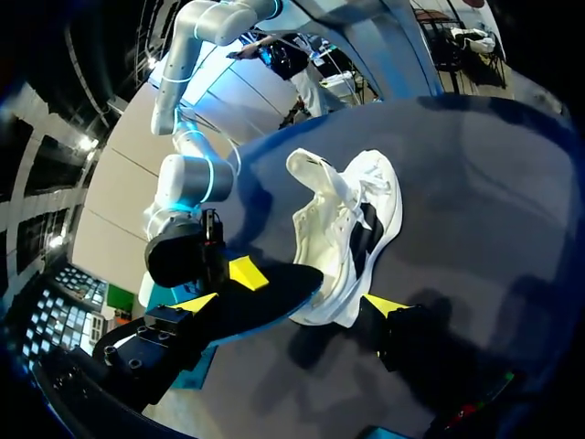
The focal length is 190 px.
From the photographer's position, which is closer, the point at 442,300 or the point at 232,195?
the point at 442,300

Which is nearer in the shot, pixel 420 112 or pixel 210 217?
pixel 210 217

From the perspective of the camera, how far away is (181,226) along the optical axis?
0.894ft

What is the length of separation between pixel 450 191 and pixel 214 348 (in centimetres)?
61.1

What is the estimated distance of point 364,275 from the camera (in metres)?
0.237

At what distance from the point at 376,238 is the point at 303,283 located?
0.393ft

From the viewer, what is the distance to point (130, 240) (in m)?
1.744

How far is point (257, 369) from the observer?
301 mm

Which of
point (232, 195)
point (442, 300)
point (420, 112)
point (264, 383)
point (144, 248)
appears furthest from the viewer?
point (144, 248)

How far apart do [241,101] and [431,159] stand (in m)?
2.427

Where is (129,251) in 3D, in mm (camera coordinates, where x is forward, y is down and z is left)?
(1755, 332, 1993)

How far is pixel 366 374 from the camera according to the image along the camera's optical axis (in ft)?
0.620

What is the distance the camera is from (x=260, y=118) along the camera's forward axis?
7.407ft

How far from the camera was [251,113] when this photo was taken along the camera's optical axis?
216.0 cm

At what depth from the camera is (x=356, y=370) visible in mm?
200

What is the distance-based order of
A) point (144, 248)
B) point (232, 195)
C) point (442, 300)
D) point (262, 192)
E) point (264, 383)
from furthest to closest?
point (144, 248) > point (232, 195) > point (262, 192) > point (264, 383) > point (442, 300)

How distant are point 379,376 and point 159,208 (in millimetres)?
471

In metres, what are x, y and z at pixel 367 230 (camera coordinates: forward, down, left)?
(0.227, 0.008, -0.096)

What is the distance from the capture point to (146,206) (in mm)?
1759

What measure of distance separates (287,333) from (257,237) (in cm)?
25.7

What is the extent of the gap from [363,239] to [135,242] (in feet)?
8.340

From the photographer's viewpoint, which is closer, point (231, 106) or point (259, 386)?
point (259, 386)

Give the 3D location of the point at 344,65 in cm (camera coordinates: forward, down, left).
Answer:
(179.7, -204.6, -68.8)
